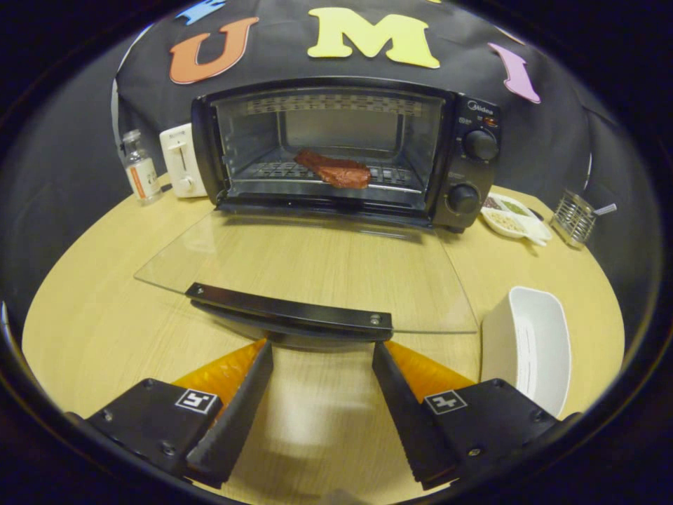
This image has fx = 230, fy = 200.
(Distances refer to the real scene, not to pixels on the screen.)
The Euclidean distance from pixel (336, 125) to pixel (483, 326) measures 44.0 centimetres.
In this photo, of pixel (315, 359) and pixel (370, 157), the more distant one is pixel (370, 157).
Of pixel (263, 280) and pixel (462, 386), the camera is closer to pixel (462, 386).
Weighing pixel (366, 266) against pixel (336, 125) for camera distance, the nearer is pixel (366, 266).
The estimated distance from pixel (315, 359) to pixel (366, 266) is 11.5 centimetres.
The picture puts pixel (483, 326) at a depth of 15.3 centimetres.
